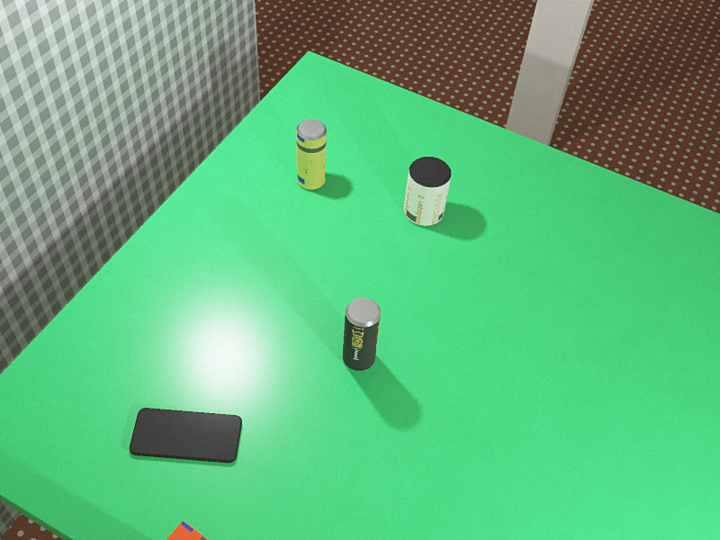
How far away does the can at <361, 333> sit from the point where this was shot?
4.2ft
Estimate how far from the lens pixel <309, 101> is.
5.7ft
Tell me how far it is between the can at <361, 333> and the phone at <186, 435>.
1.0ft
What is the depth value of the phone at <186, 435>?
4.1ft
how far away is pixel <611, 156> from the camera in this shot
8.6ft
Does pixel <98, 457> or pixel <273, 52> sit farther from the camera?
pixel <273, 52>
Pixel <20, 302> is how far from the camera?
5.0ft
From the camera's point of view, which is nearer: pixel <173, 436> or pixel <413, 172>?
pixel <173, 436>
